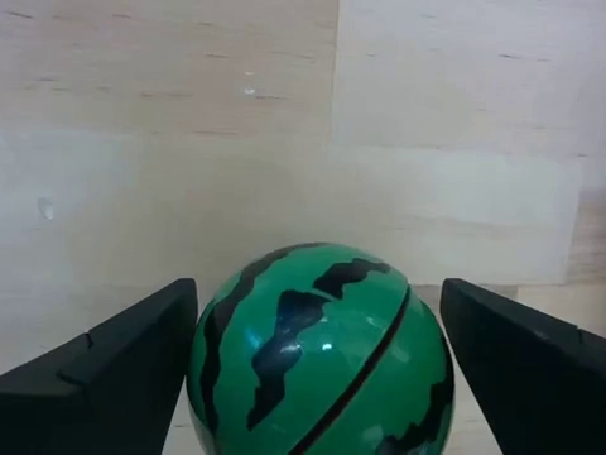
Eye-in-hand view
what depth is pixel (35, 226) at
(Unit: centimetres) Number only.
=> 11.1
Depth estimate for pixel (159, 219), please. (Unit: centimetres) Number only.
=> 11.7
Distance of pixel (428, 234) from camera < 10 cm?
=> no
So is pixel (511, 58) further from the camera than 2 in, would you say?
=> yes
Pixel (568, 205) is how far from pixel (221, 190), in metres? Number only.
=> 0.114
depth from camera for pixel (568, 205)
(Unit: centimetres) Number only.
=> 13.8
